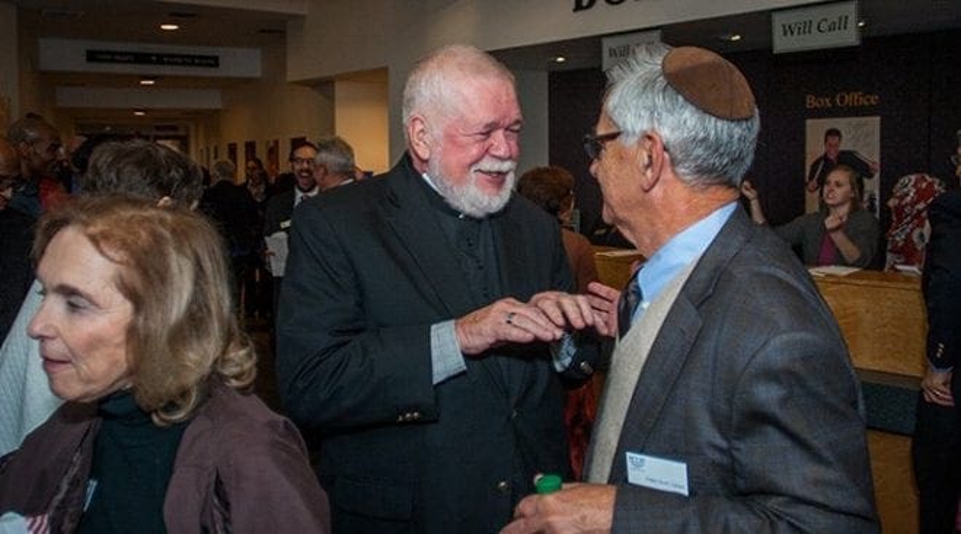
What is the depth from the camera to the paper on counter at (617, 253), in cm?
494.1
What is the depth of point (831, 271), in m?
3.969
